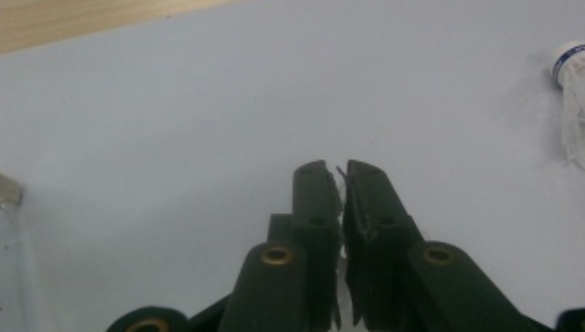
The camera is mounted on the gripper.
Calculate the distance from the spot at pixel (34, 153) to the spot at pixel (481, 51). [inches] ~10.5 in.
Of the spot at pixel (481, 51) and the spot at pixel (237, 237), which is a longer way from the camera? The spot at pixel (481, 51).
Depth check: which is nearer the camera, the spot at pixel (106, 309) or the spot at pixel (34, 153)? The spot at pixel (106, 309).
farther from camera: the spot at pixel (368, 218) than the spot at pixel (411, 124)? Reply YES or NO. NO.
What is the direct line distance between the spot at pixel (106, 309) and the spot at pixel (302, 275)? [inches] ~4.7 in.
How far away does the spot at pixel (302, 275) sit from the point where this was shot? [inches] ~2.6 in.
